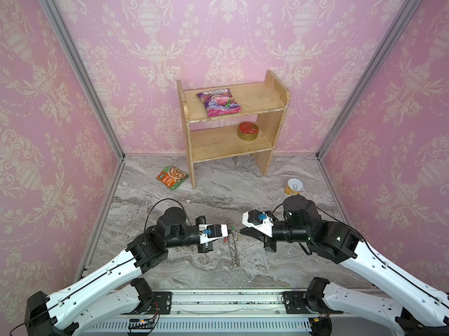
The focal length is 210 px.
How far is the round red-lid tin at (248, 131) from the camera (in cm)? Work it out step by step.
True span ≈ 10.6 cm
Opposite edges: (237, 131), (259, 131)
Span in the image = 259 - 237 = 22 px
Depth = focal length × true span / span in the image = 210 × 10.6 / 22 = 101.2 cm
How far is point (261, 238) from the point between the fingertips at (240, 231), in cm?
7.3
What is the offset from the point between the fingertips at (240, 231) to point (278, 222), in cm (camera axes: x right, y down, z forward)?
9.4, -4.6, -7.1
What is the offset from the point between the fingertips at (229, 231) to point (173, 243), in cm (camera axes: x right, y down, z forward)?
-15.9, 0.9, -8.3
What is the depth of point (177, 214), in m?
0.527
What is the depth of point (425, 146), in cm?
67.1
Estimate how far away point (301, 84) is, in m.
0.942
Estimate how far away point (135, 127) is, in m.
1.125
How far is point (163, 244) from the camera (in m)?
0.529
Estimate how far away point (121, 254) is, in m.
0.500
